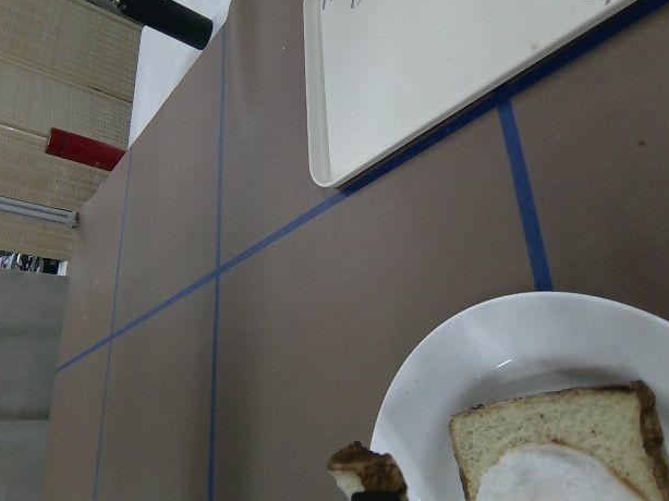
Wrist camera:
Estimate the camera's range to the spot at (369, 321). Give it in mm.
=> 393 mm
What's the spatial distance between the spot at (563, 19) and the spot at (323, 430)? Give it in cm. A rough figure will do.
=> 34 cm
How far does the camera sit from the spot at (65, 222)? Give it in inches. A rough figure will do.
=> 52 in
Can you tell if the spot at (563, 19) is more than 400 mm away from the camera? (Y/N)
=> N
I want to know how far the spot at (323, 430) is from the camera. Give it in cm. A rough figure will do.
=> 41 cm
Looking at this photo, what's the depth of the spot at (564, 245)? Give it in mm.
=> 283 mm
